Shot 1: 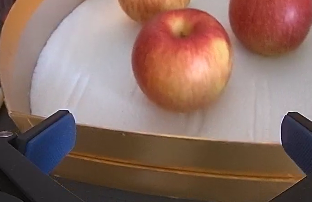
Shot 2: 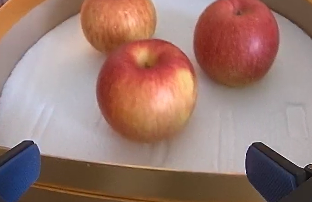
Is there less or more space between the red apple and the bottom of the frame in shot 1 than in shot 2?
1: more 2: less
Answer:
1
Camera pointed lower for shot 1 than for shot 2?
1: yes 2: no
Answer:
1
